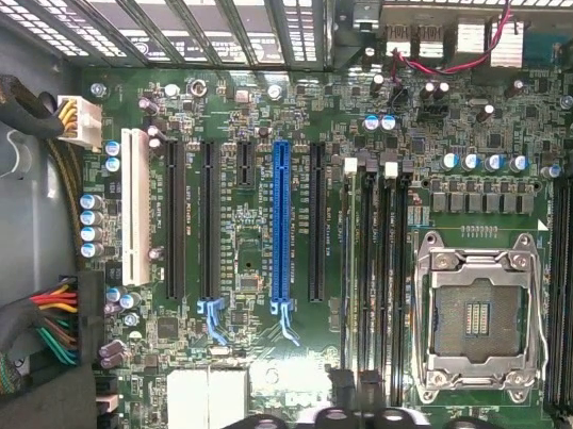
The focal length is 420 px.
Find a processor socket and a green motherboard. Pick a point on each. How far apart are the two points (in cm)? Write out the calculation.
Processor socket: pixel (478, 327), depth ≈ 24.8 cm
Green motherboard: pixel (281, 355), depth ≈ 24.8 cm
Gap across the image ≈ 11.8 cm
Depth gap = 24.8 - 24.8 = 0.0 cm
Distance = sqrt(gap across the image^2 + depth gap^2) = sqrt(11.8^2 + 0.0^2) = 11.8 cm
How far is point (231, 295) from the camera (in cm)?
24.6
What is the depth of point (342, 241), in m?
0.245
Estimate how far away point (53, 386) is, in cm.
19.1
